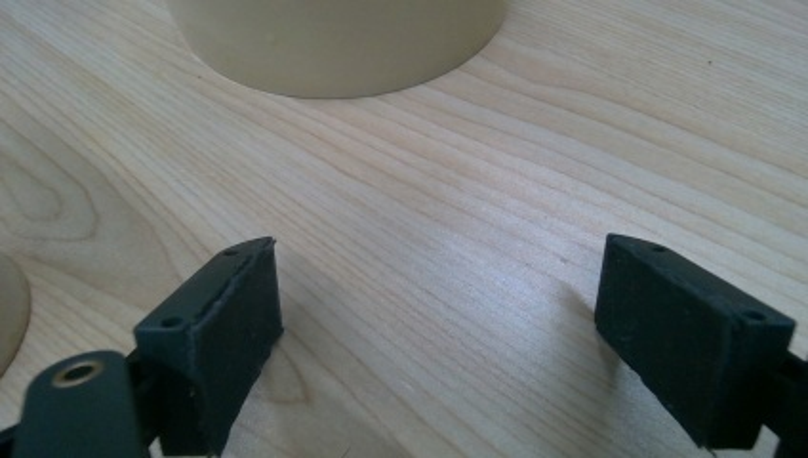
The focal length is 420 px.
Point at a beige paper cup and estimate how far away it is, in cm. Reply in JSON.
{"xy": [302, 48], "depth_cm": 12.0}
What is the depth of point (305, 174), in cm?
12.2
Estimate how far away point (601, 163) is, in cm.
12.4
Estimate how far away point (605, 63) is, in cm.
14.5
